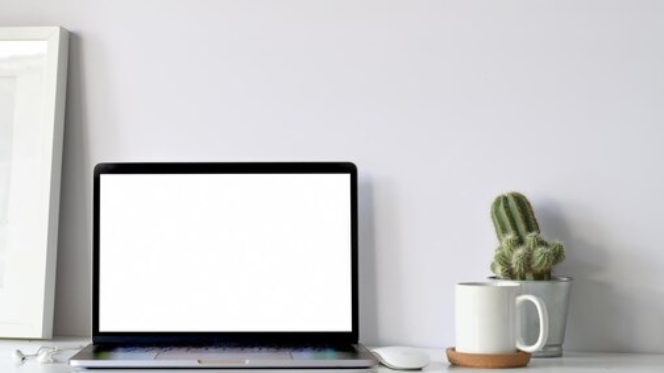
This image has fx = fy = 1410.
What's the minimum gripper opening that fits around the white mug at (494,318)? Reply in plain English.
The span of the white mug at (494,318) from edge to edge is 0.10 m.
What's the minimum gripper opening that fits around the laptop at (225,265)? Reply in plain English.
The span of the laptop at (225,265) from edge to edge is 0.30 m.
Give me the longest visible dimension of the round wood coaster at (488,359). Reply in plain English.
The estimate for the length of the round wood coaster at (488,359) is 0.09 m.
What distance is the laptop base at (224,357) from the camera at? Reply in plain English.
Looking through the camera, the laptop base at (224,357) is about 1.55 m away.
How big is the laptop base at (224,357) along its longest side? Reply in plain English.
Measured end to end, the laptop base at (224,357) is approximately 0.33 m.
how long is the thing, the laptop keyboard at (227,349)
Reply in plain English.
At full length, the laptop keyboard at (227,349) measures close to 0.28 m.
